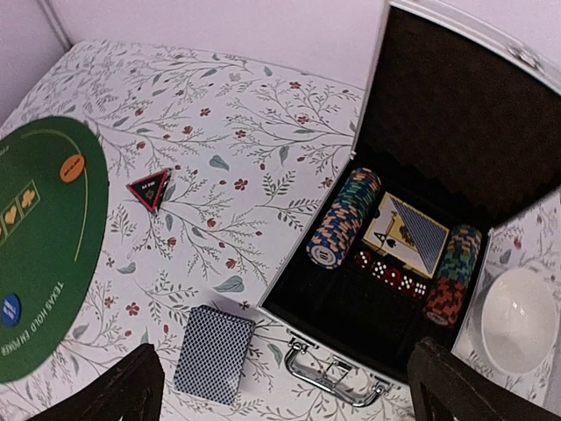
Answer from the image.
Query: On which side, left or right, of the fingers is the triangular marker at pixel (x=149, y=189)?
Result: left
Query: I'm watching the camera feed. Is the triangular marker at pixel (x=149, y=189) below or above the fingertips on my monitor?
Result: above
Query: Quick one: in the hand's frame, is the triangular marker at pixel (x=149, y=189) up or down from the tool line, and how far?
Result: 4.2 centimeters down
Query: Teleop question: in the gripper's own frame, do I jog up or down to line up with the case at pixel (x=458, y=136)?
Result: up
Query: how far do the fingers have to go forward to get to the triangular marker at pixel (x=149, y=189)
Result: 27.2 centimeters
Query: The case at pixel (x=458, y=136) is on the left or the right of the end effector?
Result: right
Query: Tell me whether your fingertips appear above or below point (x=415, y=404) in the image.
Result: above
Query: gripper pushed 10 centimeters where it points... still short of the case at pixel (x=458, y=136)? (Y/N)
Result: Y
